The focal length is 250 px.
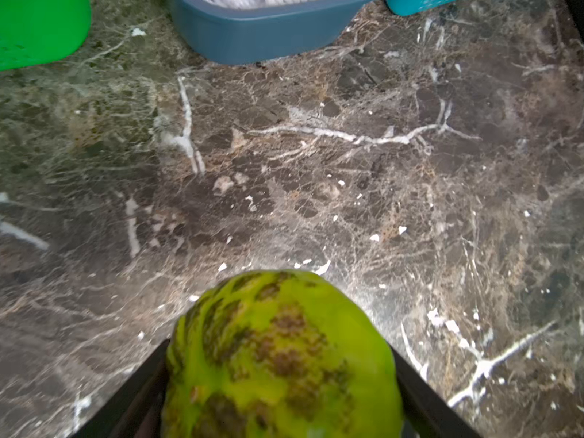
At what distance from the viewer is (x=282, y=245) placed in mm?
200

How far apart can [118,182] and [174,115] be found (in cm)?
6.1

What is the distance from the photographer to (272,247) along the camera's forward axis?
19.7 centimetres

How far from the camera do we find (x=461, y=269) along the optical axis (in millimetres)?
249

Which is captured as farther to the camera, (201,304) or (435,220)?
(435,220)

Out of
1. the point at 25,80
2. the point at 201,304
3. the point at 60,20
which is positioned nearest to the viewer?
the point at 201,304

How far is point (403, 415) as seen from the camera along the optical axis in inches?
2.97

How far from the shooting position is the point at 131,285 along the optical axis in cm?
16.8

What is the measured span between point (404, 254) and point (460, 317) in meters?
0.083

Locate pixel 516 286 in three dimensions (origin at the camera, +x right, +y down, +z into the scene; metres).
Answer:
(0.224, 0.063, 0.267)

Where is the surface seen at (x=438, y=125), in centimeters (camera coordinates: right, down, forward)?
(13.9, -8.5, 24.5)

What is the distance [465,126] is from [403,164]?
82 mm

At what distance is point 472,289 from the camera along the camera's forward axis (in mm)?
252

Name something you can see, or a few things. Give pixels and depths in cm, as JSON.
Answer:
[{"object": "bare custard apple", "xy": [282, 353], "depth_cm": 5.9}]

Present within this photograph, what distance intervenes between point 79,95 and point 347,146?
20.6 centimetres

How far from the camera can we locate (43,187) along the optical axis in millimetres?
153

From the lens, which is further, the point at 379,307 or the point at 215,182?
the point at 379,307

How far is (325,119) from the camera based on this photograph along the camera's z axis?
0.212 metres
